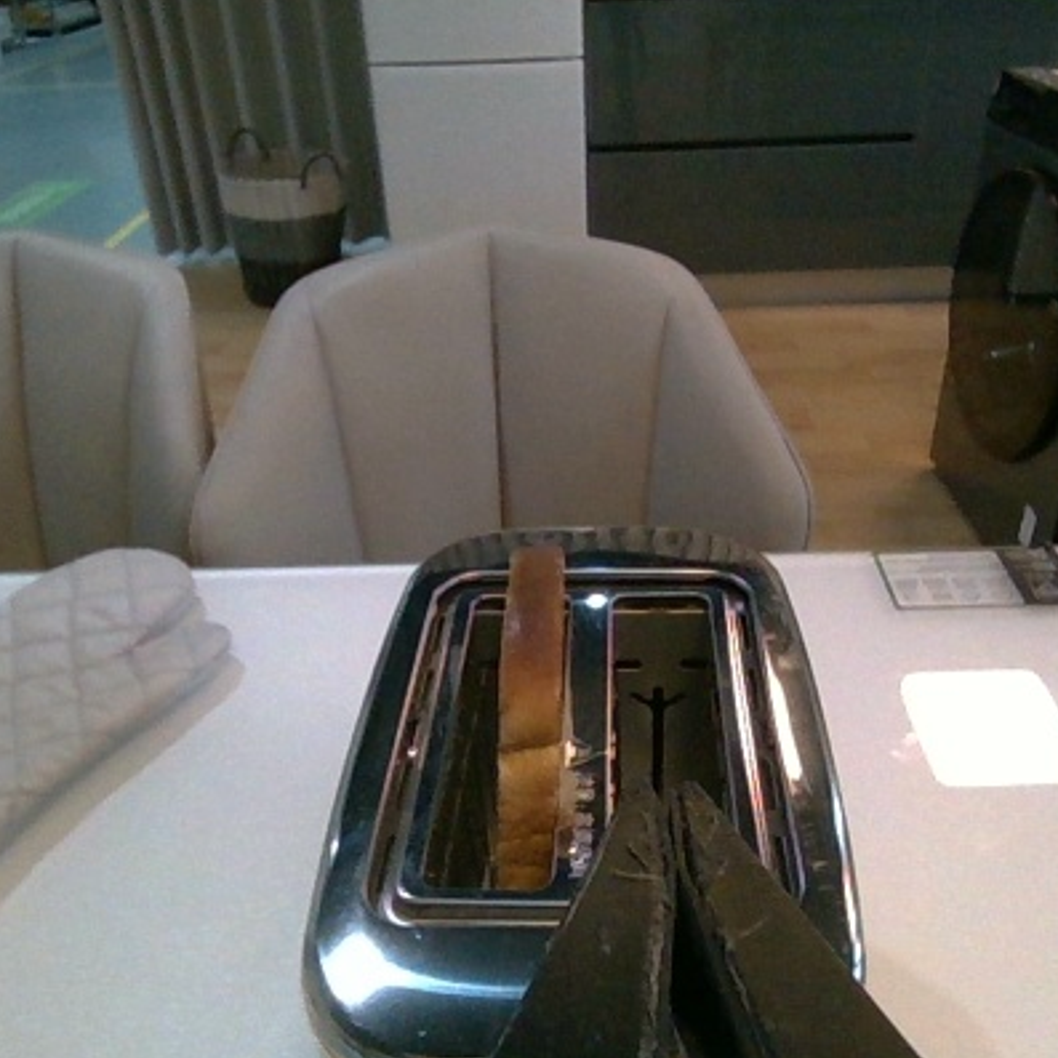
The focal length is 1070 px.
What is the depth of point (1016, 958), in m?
0.493
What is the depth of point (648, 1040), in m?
0.068
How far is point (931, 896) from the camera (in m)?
0.522
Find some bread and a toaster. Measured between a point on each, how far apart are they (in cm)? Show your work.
Bread: at (529, 702), depth ≈ 31.7 cm
Toaster: at (393, 952), depth ≈ 27.5 cm
Gap across the image ≈ 6.9 cm
Depth gap = 31.7 - 27.5 = 4.2 cm
Distance = sqrt(gap across the image^2 + depth gap^2) = sqrt(6.9^2 + 4.2^2) = 8.1 cm
